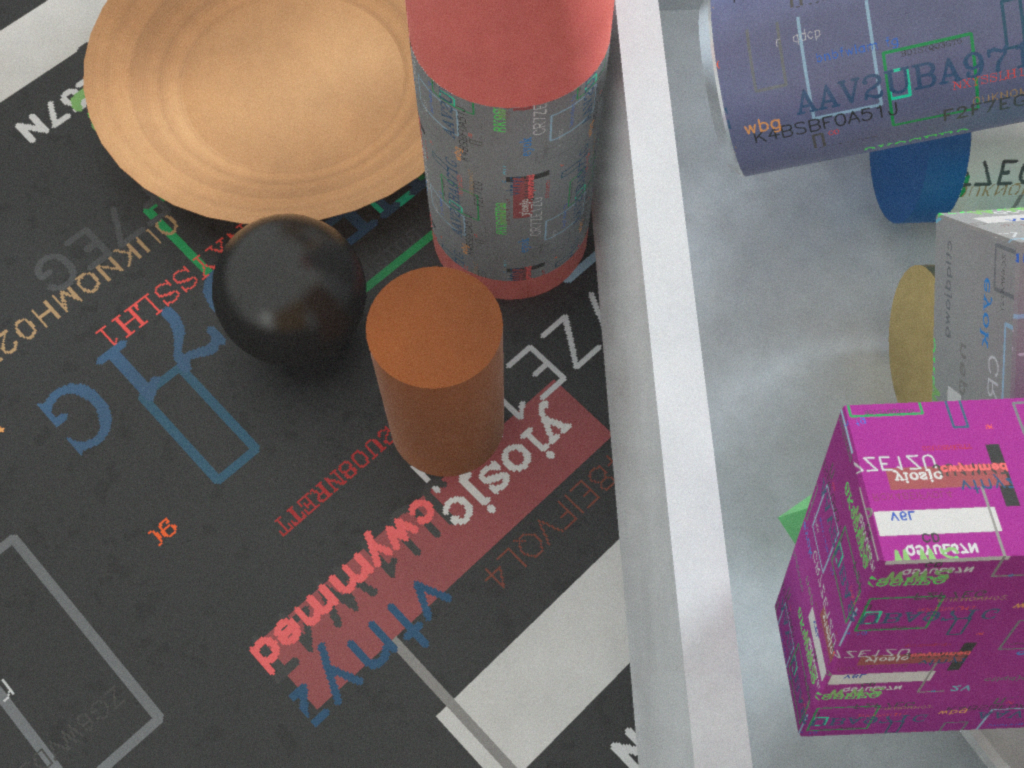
please estimate depth for the plate at (x=257, y=102)
[centimetres]
49.4 cm
Tell me the distance from the viewpoint to the cylinder at (x=439, y=368). [centimetres]
35.7 cm
Not the pixel distance, the real one: how far is the plate at (x=257, y=102) from the cylinder at (x=439, y=368) in centimetres?
19.9 cm
